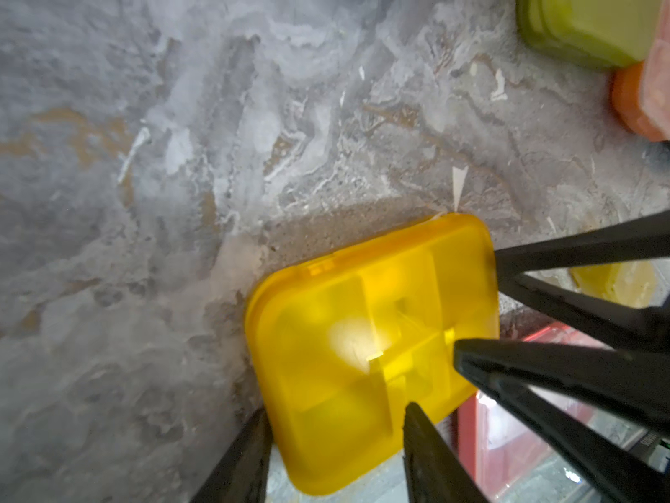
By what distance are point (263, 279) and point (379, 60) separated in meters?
0.08

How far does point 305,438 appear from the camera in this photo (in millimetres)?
81

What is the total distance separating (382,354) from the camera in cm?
8.9

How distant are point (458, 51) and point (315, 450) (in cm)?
14.3

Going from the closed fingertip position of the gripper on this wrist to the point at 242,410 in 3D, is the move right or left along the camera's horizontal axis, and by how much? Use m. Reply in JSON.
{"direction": "left", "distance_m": 0.029}

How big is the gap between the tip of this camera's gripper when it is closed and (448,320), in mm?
50

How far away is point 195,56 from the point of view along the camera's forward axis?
0.240 feet

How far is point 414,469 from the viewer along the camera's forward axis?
79 mm

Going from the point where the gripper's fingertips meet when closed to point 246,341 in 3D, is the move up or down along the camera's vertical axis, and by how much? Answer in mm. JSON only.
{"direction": "up", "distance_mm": 27}

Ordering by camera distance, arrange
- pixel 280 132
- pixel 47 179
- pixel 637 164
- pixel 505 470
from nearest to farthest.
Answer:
pixel 47 179, pixel 280 132, pixel 505 470, pixel 637 164

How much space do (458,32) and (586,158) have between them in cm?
11.7

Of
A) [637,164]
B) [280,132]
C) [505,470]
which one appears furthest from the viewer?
[637,164]

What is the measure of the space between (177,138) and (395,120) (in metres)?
0.07

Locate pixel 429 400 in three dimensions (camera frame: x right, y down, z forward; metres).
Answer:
(0.034, 0.051, 0.101)

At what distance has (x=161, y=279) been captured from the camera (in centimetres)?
7.5

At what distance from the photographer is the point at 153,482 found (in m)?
0.08

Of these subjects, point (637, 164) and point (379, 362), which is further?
point (637, 164)

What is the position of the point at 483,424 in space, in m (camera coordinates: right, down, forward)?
(0.064, 0.070, 0.120)

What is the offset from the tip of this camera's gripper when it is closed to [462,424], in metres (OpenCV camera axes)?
(0.057, 0.021, 0.031)

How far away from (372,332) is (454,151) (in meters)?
0.08

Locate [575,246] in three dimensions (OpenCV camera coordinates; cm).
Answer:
(8.4, -0.2, 9.9)

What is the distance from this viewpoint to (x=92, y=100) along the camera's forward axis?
0.07m

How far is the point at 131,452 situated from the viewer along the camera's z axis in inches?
2.96

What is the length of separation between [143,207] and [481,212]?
129 millimetres

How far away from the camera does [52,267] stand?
0.07 m

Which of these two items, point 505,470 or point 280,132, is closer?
point 280,132

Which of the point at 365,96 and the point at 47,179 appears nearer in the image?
the point at 47,179
